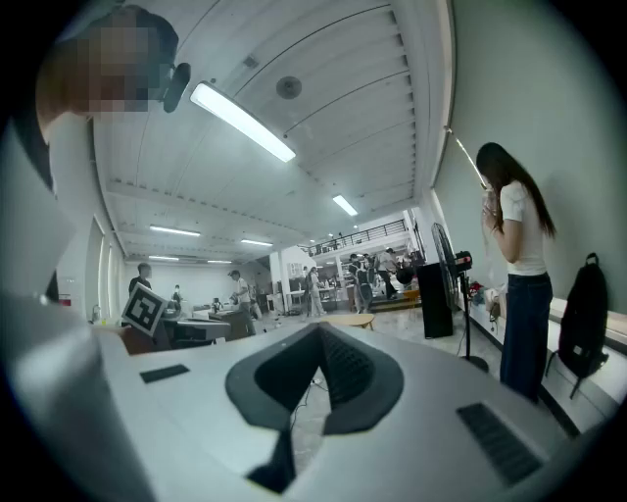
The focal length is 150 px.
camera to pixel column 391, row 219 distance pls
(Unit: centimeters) approx. 564.7 cm
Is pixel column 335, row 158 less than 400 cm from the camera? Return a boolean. true
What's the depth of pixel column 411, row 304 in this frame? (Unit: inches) approx. 126.0 in
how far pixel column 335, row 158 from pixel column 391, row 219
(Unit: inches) approx. 176.1 in
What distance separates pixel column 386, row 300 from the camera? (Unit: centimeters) approx. 372.4 cm
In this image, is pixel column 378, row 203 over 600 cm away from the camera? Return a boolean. false
